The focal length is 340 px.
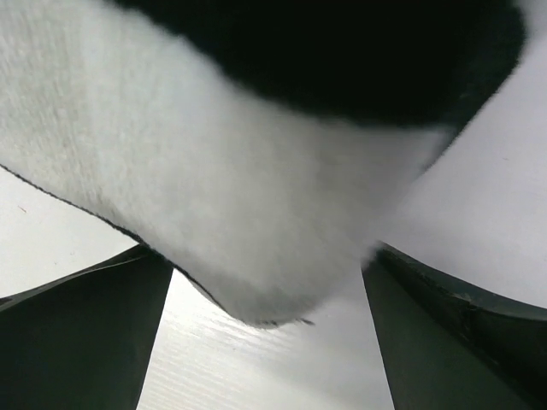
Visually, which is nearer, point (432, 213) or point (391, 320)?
point (391, 320)

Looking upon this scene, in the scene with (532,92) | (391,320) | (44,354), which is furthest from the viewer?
(532,92)

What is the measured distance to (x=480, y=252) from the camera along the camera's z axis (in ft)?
0.68

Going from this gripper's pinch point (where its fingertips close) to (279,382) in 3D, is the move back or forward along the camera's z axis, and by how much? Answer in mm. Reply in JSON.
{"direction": "forward", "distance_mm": 74}

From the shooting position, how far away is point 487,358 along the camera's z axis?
0.06 meters

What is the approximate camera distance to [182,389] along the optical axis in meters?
0.23

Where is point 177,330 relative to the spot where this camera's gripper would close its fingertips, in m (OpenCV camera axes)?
(-0.064, 0.071, 0.086)

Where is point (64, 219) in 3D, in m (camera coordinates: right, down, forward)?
(-0.156, 0.013, 0.251)

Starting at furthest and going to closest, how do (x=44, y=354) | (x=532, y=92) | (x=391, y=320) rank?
1. (x=532, y=92)
2. (x=391, y=320)
3. (x=44, y=354)

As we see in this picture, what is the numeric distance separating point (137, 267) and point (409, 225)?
17.0cm

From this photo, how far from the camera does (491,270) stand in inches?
8.14

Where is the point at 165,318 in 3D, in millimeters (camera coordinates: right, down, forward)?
(-75, 82, 237)

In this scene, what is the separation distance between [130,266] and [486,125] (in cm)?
22.1

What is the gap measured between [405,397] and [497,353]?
5.2cm

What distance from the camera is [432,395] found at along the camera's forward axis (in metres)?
0.09

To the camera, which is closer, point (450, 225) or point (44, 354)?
point (44, 354)

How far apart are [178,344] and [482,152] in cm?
24.0

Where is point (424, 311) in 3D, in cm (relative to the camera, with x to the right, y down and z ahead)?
(4.0, 2.9, 8.8)

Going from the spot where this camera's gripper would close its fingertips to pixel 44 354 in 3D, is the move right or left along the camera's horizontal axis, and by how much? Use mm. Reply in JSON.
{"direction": "left", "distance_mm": 43}

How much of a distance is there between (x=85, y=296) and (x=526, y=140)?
24.8 cm

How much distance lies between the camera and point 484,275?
0.21m

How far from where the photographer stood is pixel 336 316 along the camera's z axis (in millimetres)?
220

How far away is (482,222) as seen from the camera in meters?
0.21

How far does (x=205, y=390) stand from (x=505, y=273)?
21.1 centimetres

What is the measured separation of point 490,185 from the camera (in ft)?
0.69

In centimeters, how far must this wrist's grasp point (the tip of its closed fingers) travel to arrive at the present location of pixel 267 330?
10.4
